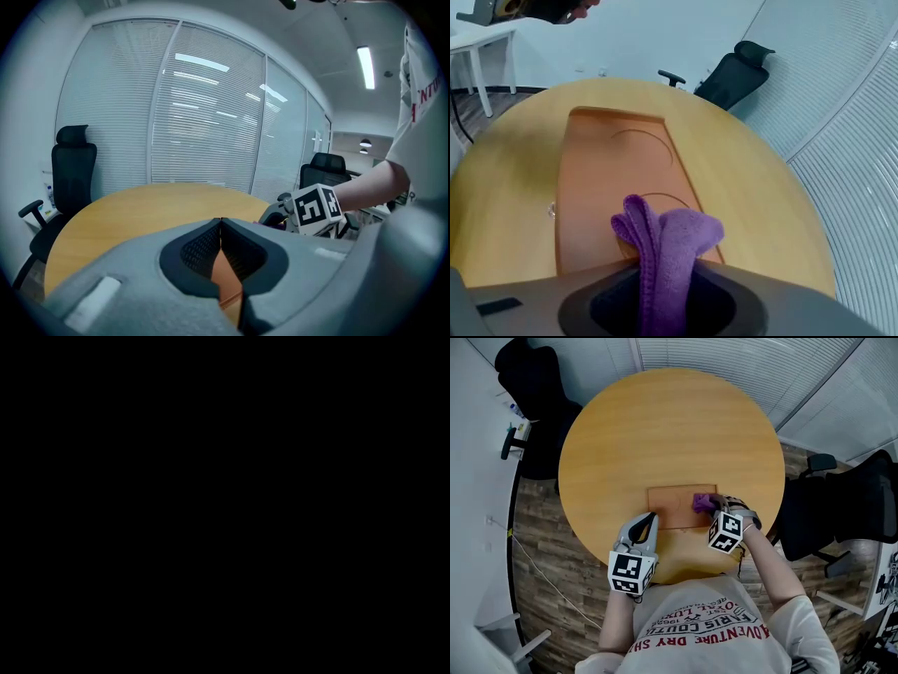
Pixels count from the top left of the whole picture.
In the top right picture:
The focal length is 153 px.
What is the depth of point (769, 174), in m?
0.46
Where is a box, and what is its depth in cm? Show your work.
Position in the image: (608, 171)
Edge pixels: (557, 189), (695, 194)
Apparent size = √((695 - 557)² + (194 - 189)²) = 138 px
Real size ≈ 14.6 cm
Depth = focal length · real size / apparent size = 153 · 14.6 / 138 = 16.2 cm
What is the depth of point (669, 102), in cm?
47.9
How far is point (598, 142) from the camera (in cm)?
17.3
